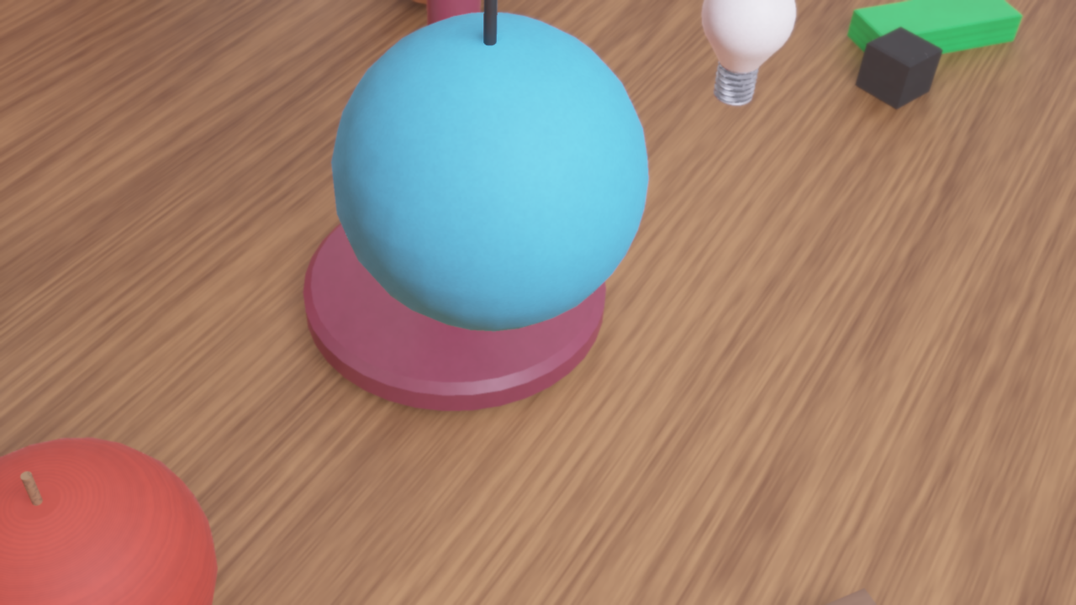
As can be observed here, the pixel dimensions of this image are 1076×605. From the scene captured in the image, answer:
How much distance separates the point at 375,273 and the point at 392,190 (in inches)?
0.92

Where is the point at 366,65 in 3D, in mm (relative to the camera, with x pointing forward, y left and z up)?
(540, 80, 110)

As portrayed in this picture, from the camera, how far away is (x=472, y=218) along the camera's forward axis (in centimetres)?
21.6

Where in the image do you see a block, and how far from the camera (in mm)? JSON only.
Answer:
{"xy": [940, 23], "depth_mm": 559}

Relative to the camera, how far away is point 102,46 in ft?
1.78

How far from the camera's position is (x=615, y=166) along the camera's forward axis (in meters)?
0.23

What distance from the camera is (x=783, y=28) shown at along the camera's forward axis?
31.9 centimetres

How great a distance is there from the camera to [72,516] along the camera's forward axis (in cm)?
27.8

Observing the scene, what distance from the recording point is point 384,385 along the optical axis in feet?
1.27

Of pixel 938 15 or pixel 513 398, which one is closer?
pixel 513 398

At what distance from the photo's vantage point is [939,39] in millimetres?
560

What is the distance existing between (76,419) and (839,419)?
0.839ft

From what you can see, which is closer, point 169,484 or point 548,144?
point 548,144

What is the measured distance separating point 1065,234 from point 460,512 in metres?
0.28

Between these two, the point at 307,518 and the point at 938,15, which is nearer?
the point at 307,518

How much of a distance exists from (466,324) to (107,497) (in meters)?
0.11

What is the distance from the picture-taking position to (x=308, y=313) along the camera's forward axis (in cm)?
40.7

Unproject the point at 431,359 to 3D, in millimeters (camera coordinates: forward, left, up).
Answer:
(390, 36, -19)

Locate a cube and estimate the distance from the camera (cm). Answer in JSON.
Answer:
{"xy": [898, 67], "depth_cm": 52.0}
